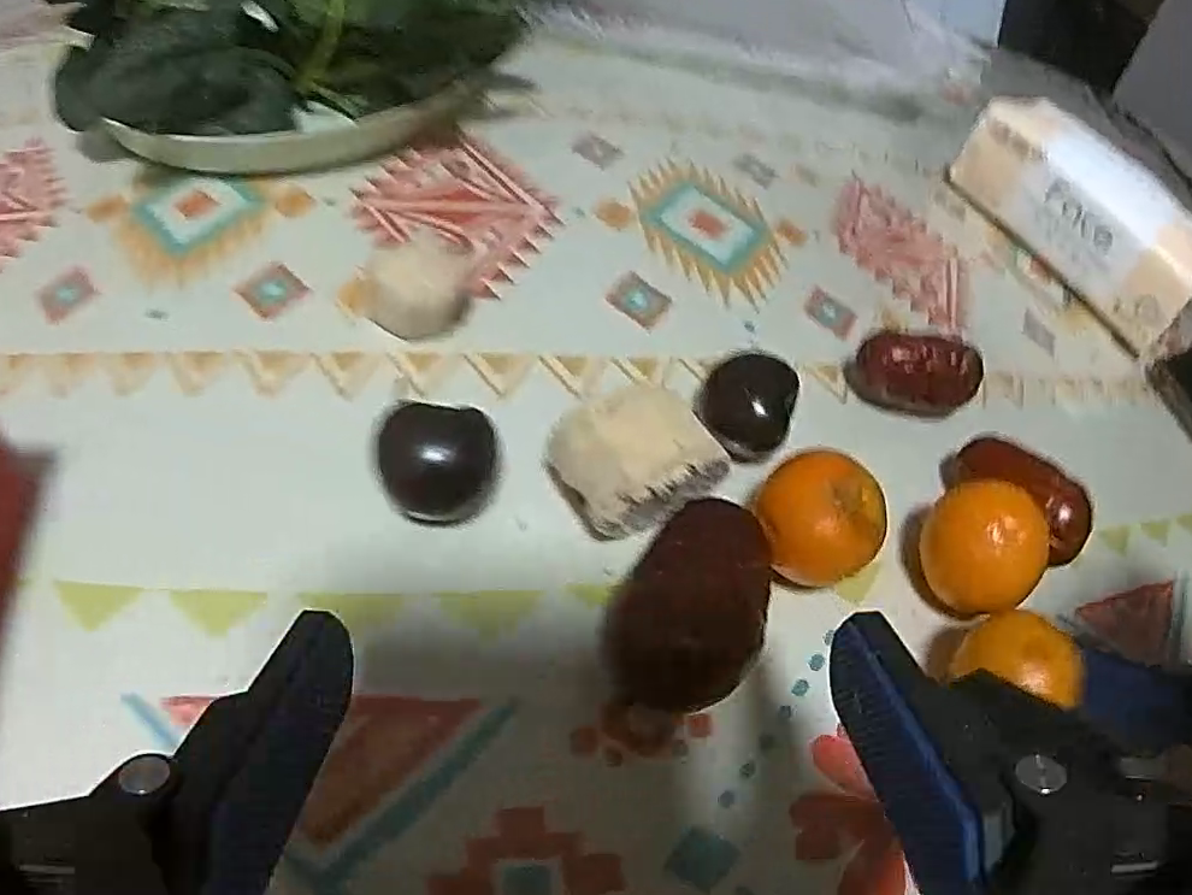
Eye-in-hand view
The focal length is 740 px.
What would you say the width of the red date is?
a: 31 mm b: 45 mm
a
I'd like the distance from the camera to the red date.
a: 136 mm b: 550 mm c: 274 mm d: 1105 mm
a
